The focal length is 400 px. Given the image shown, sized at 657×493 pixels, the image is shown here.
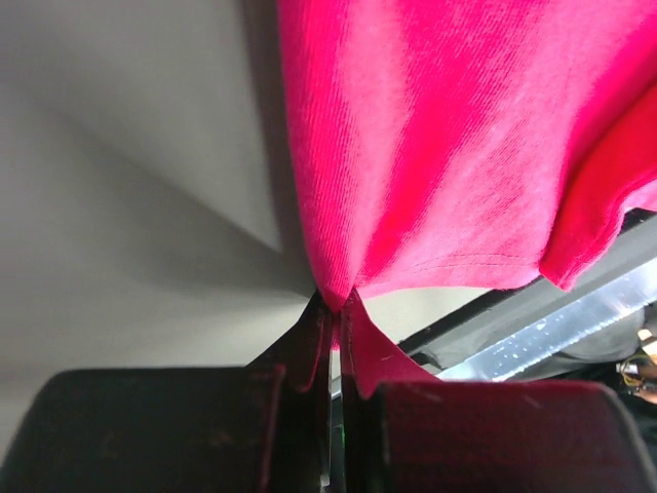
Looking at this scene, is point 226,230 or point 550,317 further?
point 550,317

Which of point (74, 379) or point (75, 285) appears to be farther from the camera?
point (75, 285)

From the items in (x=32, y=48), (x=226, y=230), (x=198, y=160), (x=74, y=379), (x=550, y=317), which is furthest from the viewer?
(x=550, y=317)

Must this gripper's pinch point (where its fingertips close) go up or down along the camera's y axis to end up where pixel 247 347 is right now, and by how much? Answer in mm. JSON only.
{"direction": "down", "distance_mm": 23}

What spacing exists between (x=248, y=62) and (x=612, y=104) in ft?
0.424

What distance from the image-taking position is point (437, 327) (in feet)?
0.928

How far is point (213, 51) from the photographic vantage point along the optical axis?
0.213ft

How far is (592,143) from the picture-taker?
0.486ft

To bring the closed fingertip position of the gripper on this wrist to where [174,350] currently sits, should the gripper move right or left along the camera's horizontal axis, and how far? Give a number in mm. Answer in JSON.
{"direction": "left", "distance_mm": 58}

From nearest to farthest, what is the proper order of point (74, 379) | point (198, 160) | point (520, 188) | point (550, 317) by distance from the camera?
point (74, 379)
point (198, 160)
point (520, 188)
point (550, 317)

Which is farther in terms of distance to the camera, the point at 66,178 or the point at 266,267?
the point at 266,267

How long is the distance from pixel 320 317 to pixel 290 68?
64mm

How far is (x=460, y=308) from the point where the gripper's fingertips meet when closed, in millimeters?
154

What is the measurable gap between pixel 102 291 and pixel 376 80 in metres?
0.085

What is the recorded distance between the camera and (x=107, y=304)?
0.106 metres

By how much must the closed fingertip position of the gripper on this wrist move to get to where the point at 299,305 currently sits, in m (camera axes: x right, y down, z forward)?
(-0.014, 0.004, 0.007)

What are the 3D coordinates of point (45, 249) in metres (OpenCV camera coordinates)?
(-0.060, 0.000, 0.083)

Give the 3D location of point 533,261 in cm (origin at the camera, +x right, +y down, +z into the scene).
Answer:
(9.3, 0.7, 18.6)

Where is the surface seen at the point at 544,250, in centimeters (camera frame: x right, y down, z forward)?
(9.7, 0.1, 18.4)

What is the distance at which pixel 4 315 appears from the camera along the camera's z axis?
9.4 centimetres

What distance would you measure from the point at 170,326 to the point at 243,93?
3.36 inches

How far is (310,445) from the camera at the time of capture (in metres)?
0.059

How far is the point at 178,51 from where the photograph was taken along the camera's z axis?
0.063 meters

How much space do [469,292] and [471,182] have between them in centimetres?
11.8

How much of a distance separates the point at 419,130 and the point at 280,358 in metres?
0.071

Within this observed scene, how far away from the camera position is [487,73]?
0.102 meters

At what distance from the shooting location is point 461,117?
0.365 feet
